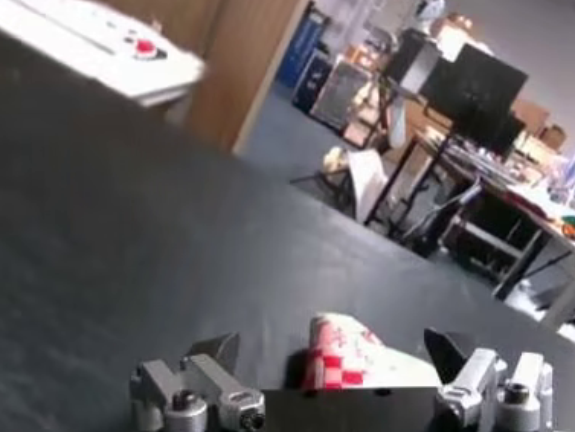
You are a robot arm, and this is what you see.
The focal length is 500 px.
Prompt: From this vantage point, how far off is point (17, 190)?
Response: 321 millimeters

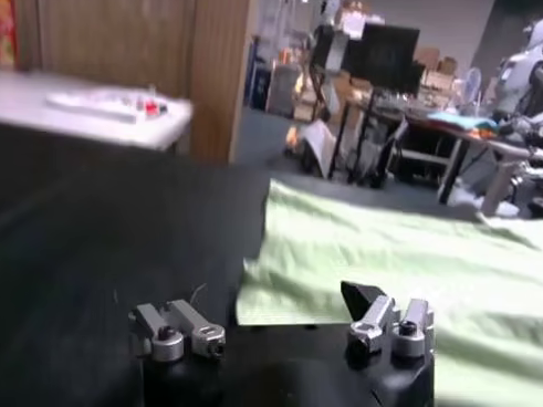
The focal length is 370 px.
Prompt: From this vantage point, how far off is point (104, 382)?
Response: 196 millimeters

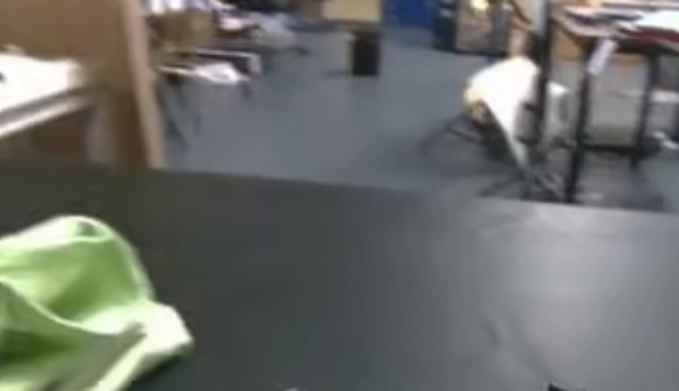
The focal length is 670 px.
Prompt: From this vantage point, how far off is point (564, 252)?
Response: 521 millimeters

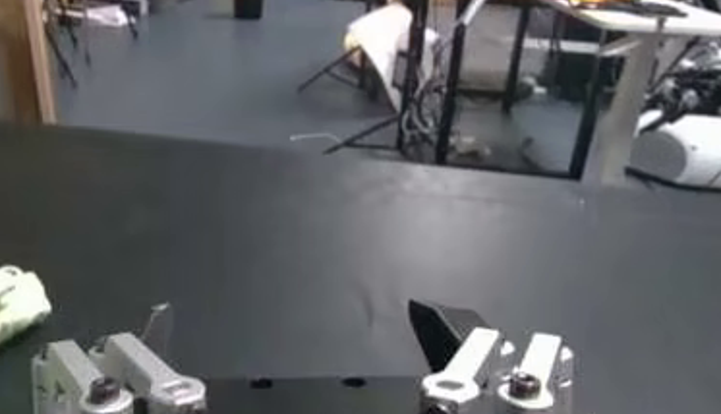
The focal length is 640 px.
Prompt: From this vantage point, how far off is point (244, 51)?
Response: 4222 millimeters

